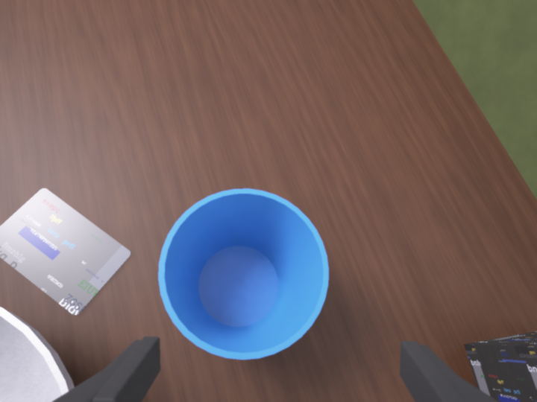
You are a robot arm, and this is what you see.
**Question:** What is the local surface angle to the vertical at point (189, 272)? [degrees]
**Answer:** 11

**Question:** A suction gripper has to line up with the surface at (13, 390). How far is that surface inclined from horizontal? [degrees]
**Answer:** 14

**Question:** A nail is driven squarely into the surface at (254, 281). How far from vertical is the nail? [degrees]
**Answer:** 0

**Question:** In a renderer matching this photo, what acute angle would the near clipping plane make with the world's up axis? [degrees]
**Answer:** 68

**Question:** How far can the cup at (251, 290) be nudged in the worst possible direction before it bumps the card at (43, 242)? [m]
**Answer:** 0.05

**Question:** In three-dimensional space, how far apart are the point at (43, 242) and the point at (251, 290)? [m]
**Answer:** 0.15

